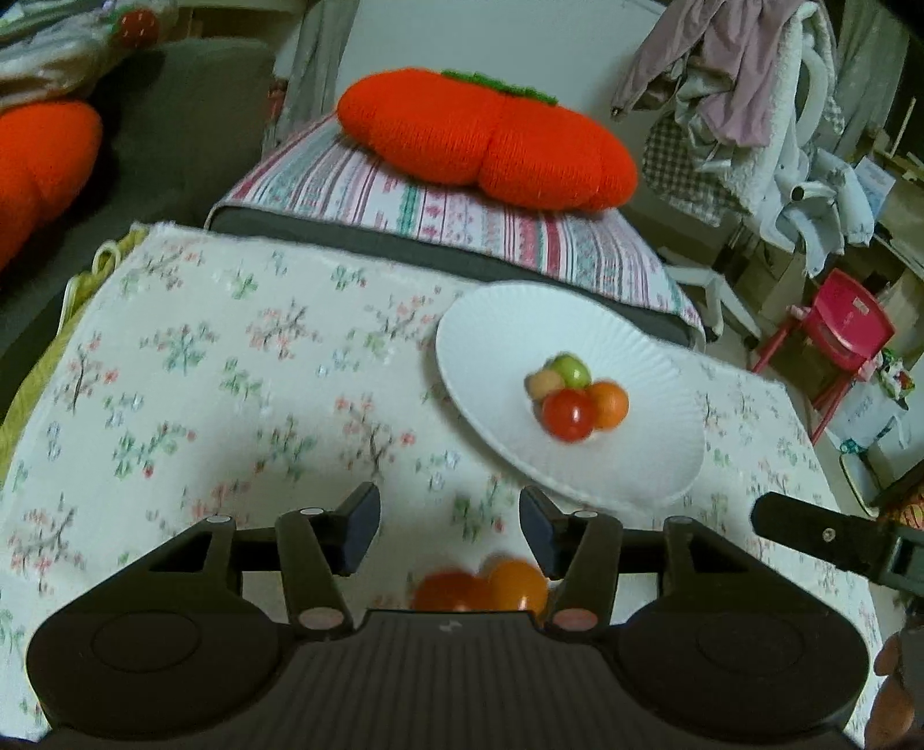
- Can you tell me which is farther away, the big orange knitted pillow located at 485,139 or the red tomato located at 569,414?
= big orange knitted pillow
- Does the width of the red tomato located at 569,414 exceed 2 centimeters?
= yes
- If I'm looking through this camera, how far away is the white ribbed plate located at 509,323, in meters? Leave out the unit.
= 0.333
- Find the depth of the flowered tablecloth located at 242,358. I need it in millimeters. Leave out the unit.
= 265
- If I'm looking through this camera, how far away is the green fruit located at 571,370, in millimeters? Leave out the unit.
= 311
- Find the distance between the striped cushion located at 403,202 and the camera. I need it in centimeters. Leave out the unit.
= 38.2
